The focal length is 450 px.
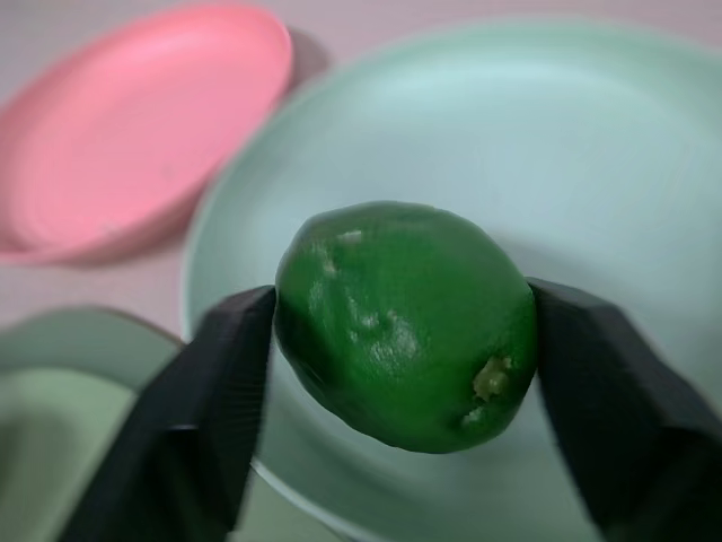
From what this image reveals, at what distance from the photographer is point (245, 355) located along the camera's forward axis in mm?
77

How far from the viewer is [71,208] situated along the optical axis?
0.232 meters

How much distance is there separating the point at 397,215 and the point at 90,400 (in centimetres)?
13.6

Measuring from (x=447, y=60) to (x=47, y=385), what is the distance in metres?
0.217

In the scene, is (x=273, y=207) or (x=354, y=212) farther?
(x=273, y=207)

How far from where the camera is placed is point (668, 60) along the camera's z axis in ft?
0.538

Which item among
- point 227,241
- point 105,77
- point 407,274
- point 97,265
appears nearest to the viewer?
point 407,274

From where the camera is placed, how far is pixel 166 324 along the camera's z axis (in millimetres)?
172

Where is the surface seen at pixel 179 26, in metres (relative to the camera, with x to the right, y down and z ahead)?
(-0.121, -0.168, 0.304)

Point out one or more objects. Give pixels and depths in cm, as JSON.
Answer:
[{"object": "green fruit", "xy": [406, 321], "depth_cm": 8.1}]

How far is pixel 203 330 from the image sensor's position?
3.13 inches

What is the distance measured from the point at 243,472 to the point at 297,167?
0.140 m

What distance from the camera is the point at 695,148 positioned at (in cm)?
14.8

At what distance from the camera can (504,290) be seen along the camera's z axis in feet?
0.284

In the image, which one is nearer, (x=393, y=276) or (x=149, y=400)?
(x=149, y=400)

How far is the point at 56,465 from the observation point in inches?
5.87

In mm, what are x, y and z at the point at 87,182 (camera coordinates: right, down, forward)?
(-148, -49, 244)

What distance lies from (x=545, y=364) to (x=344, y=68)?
0.169 m
